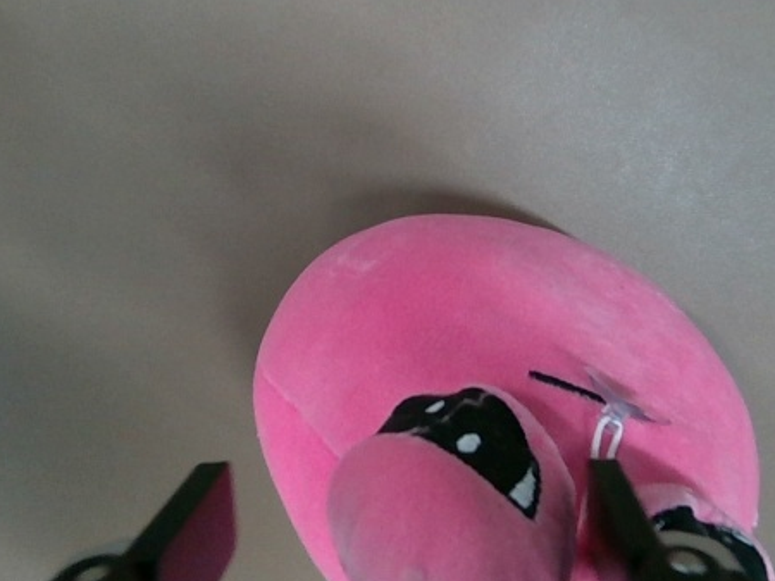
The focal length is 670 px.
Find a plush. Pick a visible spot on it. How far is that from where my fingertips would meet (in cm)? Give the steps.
Where the fingertips would meet: pixel (409, 478), depth ~ 16.4 cm
Plush: pixel (452, 361), depth ~ 21.2 cm
Forward = object depth - fingertip depth = 21.2 - 16.4 = 4.8 cm
Right of the fingertips ~ 1.0 cm
Down from the fingertips ~ -2.0 cm
Total distance = sqrt(forward**2 + right**2 + down**2) = sqrt(4.8**2 + 1.0**2 + (-2.0)**2) = 5.3 cm
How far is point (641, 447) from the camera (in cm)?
20.5
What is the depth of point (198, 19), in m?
0.27
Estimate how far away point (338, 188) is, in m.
0.29
